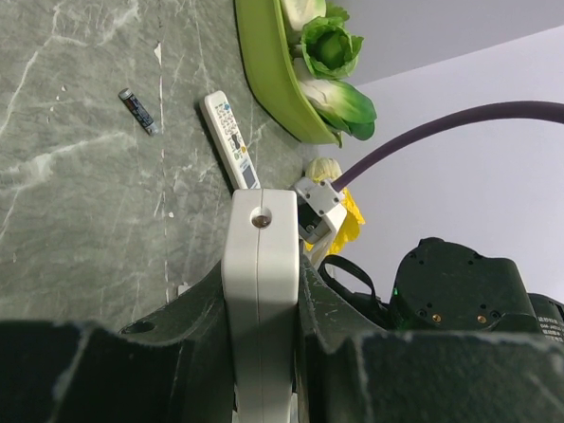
<question>Distance of pixel [83, 248] from the lens in centimetres? Reply in plain English.</question>
<answer>That's 24.0 cm.</answer>
<question>quick q: pixel [356, 22] under 200 cm from the cam? True or false?</question>
<answer>true</answer>
<question>Estimate depth: pixel [271, 411]. In centimetres, please. Reply in plain English.</question>
<answer>Estimated at 12.9 cm.</answer>
<question>please estimate depth for pixel [245, 386]
In centimetres, please. Reply in plain English.</question>
<answer>Estimated at 12.0 cm.</answer>
